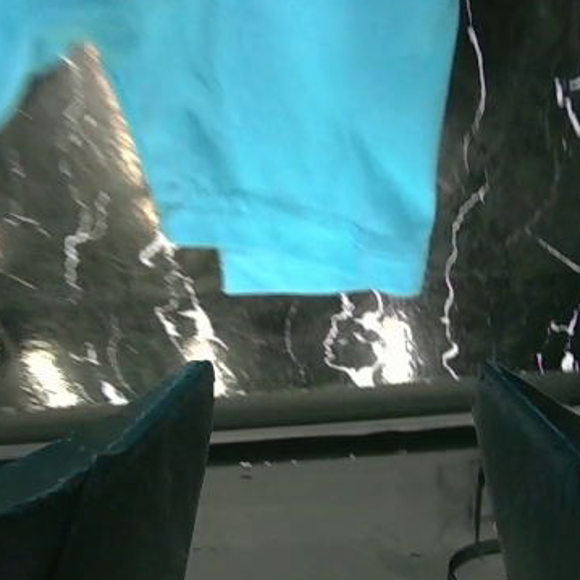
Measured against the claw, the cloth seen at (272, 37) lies left.
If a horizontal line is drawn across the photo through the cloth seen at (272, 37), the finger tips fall below it.
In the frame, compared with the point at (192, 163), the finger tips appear lower.
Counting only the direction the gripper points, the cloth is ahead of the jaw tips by 8 cm.
